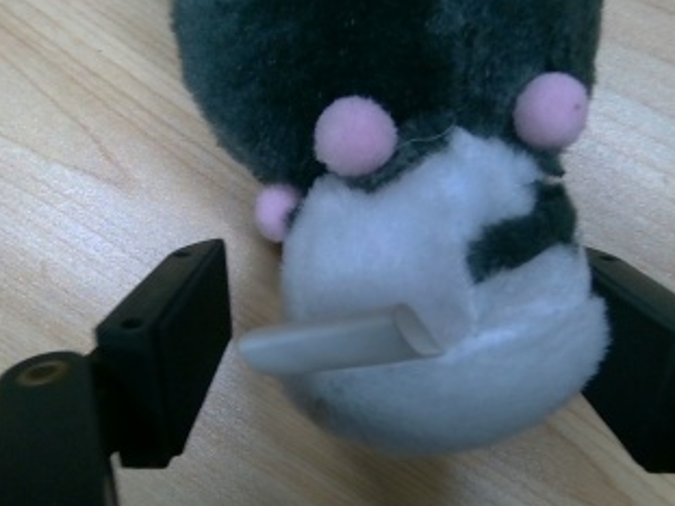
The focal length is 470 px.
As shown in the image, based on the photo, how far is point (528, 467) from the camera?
110 mm

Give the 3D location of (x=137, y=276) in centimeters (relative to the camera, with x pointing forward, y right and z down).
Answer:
(11.2, -4.7, 0.6)

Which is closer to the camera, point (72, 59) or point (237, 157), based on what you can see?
point (237, 157)

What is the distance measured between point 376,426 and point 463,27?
51 mm

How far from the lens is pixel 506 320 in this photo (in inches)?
2.03

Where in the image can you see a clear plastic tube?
(344, 344)

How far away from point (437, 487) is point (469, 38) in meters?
0.10

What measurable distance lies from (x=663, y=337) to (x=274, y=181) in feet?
0.20

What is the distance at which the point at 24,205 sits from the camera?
0.11 m

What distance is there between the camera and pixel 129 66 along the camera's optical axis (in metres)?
0.11

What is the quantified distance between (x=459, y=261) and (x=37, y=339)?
108 mm

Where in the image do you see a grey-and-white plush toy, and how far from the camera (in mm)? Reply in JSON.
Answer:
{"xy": [430, 244], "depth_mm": 54}

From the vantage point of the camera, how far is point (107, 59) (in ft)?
0.36

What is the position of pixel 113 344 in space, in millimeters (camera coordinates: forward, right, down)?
(63, -29, 12)

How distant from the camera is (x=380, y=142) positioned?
59 millimetres

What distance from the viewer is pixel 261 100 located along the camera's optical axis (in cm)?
6.8

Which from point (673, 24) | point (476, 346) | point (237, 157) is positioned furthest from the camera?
point (673, 24)

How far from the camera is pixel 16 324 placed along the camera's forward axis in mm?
114

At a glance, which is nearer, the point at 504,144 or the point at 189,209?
the point at 504,144
